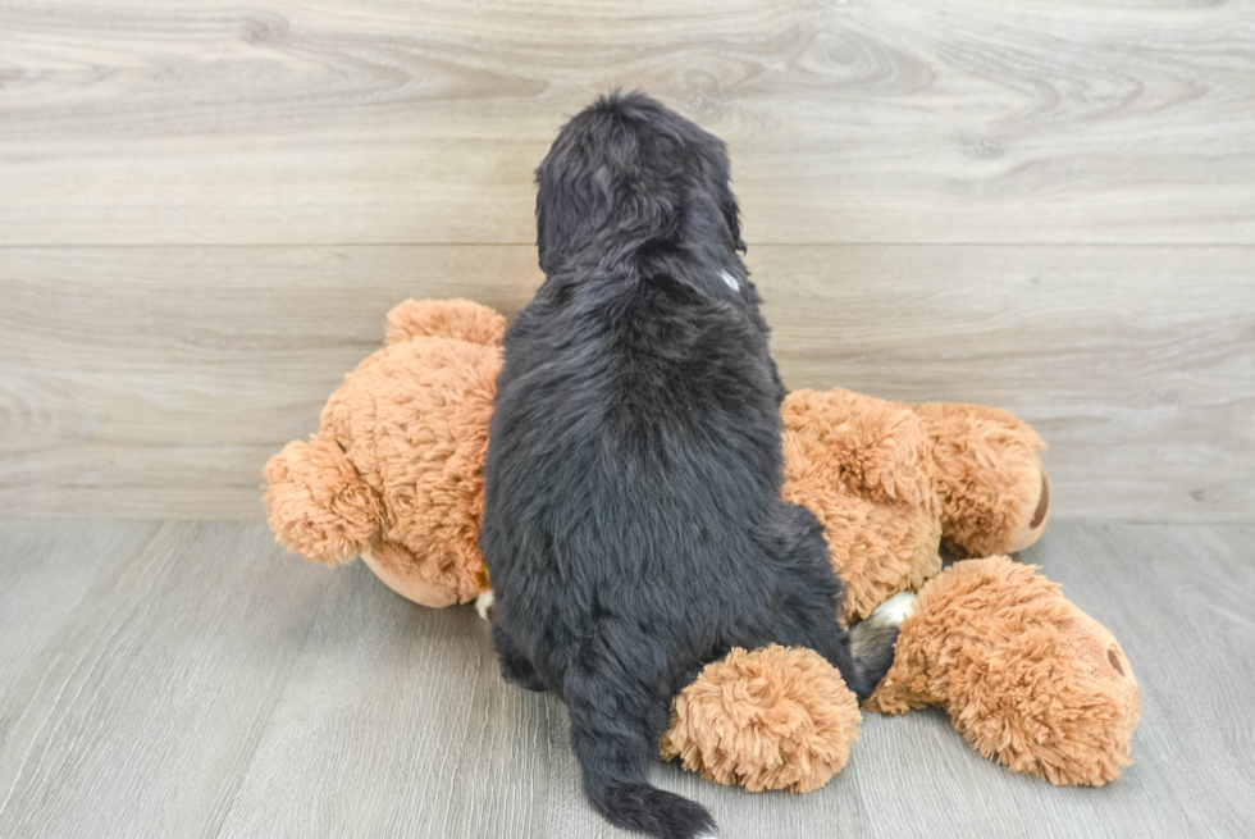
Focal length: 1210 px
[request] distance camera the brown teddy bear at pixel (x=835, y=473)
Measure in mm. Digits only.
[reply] 628
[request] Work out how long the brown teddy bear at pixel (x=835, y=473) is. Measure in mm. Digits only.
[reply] 450
